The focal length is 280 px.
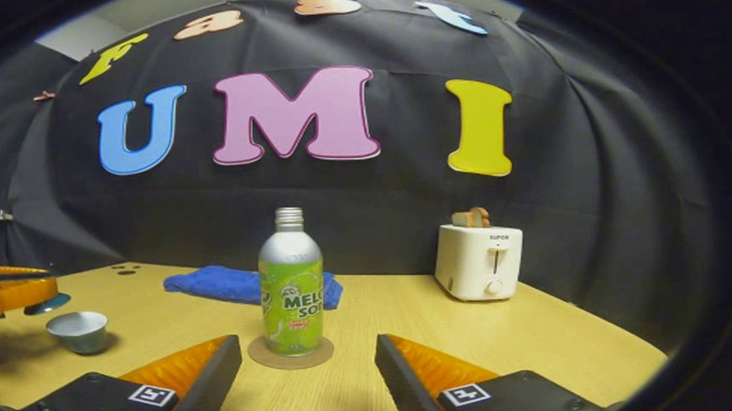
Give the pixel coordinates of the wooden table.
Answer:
[554, 336]

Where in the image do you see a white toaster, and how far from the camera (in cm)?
(480, 261), 42.7 cm

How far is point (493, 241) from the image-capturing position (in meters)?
0.42

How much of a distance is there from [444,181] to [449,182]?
0.043 ft

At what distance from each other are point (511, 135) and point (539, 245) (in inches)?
12.98

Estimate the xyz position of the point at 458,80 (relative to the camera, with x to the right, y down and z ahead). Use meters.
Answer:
(0.246, -0.356, 0.583)

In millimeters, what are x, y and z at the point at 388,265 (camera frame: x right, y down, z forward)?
(57, 164, 644)

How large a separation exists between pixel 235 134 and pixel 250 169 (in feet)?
0.34

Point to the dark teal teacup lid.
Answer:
[47,303]

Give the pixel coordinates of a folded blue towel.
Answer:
[219, 281]

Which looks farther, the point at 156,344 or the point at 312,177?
the point at 312,177

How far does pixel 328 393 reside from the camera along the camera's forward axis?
18.6cm

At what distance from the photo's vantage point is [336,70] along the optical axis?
56.8 centimetres

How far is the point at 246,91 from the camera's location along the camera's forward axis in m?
0.55

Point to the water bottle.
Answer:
(291,286)

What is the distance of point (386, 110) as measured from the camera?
1.909 ft

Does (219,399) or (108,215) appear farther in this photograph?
(108,215)

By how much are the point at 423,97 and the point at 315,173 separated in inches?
12.99

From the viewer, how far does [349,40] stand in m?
0.58

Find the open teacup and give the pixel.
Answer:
[79,330]

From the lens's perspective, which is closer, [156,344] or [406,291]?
[156,344]

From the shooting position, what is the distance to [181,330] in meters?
0.27

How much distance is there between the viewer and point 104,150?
486mm
